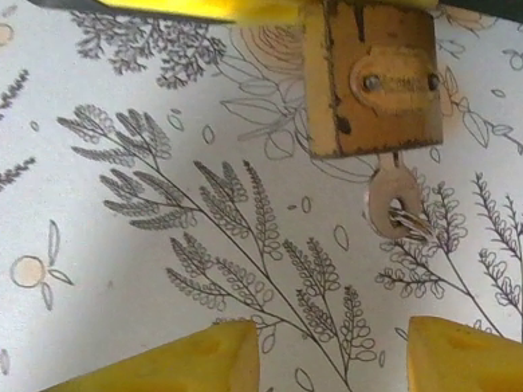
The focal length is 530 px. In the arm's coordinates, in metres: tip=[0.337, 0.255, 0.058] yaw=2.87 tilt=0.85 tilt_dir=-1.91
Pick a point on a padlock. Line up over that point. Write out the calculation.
Padlock: pixel (370, 78)
Going straight down, the gripper lands at: (319, 352)
Gap right in the image ≈ 0.004 m
Gap up in the image ≈ 0.041 m
Image right, in the arm's axes = (cos(yaw), sin(yaw)) = (cos(2.87), sin(2.87)) = (-0.963, 0.268)
Image up, in the arm's axes = (-sin(yaw), cos(yaw)) = (-0.268, -0.963)
Move = gap right · image right + gap up · image up = 0.004 · (-0.963, 0.268) + 0.041 · (-0.268, -0.963) = (-0.015, -0.038) m
New position = tip + move = (0.337, 0.255) + (-0.015, -0.038) = (0.322, 0.217) m
Length of the move = √((-0.015)² + (-0.038)²) = 0.041 m
Already lined up (within 0.02 m)? 0.041 ≥ 0.02, so no
